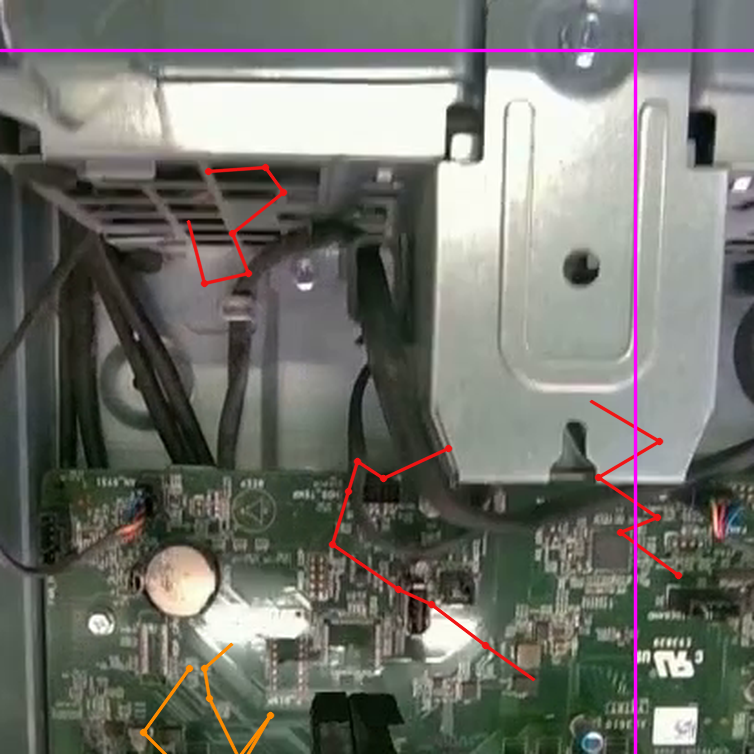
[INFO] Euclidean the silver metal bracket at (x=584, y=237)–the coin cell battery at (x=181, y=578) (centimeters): 13.7
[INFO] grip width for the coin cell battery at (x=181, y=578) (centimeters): 2.1
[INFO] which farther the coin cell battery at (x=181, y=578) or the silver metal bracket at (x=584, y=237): coin cell battery
